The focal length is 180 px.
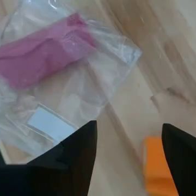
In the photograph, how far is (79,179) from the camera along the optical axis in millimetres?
69

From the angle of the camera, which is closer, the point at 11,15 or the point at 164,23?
the point at 164,23

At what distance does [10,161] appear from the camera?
21.4 centimetres

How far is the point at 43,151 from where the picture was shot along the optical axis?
8.30 inches

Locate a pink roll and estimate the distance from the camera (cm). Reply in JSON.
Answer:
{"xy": [43, 49], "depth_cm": 22.5}

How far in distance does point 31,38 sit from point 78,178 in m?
0.204

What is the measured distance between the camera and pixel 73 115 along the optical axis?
21.2 centimetres

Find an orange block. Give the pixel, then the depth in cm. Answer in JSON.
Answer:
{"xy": [156, 163], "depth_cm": 16.2}

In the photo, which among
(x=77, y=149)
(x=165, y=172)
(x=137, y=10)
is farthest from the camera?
(x=137, y=10)

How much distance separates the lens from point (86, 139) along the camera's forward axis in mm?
80

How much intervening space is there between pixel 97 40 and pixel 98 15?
0.033 m

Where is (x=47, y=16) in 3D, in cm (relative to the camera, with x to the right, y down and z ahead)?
(-6.4, -10.4, 23.1)

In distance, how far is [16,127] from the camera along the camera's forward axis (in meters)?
0.218

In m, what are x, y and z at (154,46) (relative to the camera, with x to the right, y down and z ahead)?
(0.069, -0.063, 0.210)

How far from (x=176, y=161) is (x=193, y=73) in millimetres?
152

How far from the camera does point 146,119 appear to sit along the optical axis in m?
0.200

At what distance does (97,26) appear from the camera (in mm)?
221

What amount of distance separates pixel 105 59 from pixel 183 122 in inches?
4.64

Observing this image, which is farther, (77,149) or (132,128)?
(132,128)
